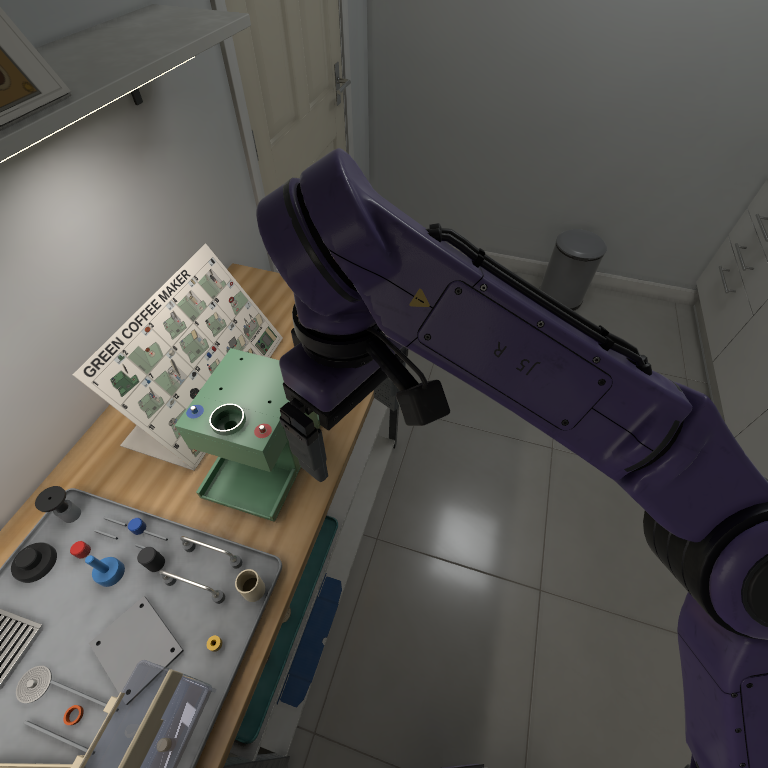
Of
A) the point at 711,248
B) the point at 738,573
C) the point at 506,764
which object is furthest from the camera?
the point at 711,248

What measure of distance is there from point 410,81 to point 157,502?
2151 mm

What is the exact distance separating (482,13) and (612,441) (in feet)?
7.390

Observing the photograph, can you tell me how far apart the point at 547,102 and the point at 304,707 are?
8.360 ft

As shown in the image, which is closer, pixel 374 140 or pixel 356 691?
pixel 356 691

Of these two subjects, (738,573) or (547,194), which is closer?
(738,573)

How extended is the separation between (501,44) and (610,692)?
2478mm

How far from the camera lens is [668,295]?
252.1cm

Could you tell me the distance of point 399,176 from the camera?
2.486 meters

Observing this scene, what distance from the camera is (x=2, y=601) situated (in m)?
0.791

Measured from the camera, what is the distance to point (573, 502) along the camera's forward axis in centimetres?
177.6

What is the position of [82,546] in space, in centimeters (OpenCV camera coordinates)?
(-56.1, 30.3, 83.0)

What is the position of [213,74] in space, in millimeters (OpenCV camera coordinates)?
(-439, -796, 1148)

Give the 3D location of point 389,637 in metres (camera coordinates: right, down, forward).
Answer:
(0.018, 0.837, 1.472)

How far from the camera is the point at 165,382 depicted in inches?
36.27

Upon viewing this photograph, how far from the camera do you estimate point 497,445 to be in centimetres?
193.8

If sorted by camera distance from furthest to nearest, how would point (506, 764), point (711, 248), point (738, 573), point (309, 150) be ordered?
point (711, 248) > point (309, 150) > point (506, 764) > point (738, 573)

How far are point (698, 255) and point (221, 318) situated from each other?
2.442m

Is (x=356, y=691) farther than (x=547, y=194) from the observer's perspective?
No

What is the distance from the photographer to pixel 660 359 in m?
2.265

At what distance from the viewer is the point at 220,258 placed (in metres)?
1.366

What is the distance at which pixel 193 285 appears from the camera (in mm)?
997

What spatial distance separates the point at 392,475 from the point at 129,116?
142.4 centimetres
